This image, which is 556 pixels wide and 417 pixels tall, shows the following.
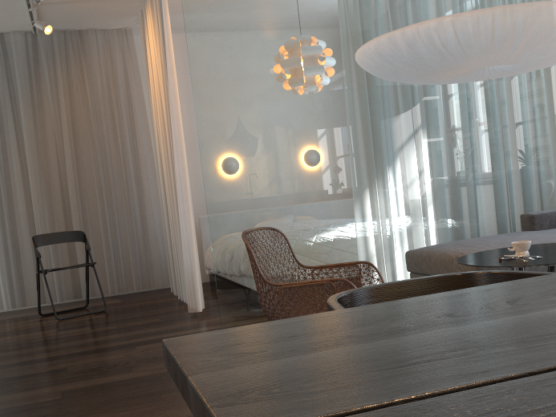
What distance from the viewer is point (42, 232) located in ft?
24.0

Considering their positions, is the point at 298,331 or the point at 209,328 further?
the point at 209,328

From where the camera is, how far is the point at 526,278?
132cm

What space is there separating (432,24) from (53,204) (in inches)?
196

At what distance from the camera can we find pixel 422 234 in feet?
16.9

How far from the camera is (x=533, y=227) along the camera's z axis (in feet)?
16.4

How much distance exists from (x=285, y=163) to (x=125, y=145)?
3124mm

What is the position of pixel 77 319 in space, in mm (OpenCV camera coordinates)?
(-1758, 978, 6291)

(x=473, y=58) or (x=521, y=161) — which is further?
(x=521, y=161)

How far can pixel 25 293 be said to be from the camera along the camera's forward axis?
23.7 ft

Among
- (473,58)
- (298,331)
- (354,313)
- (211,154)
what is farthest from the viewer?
(211,154)

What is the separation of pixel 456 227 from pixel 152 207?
3516 millimetres

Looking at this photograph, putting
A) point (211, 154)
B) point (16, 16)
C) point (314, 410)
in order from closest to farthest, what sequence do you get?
1. point (314, 410)
2. point (211, 154)
3. point (16, 16)

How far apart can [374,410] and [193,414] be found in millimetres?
273

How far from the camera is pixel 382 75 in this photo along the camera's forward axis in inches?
161

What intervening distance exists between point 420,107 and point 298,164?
1.03m

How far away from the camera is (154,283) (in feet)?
24.8

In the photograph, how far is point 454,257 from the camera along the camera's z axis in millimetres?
4259

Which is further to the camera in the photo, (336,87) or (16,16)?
(16,16)

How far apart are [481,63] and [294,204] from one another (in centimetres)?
171

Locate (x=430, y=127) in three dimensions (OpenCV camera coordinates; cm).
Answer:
(112, -59, 519)

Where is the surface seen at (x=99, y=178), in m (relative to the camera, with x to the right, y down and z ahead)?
(-1.83, -0.30, 7.40)

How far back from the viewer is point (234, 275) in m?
4.79
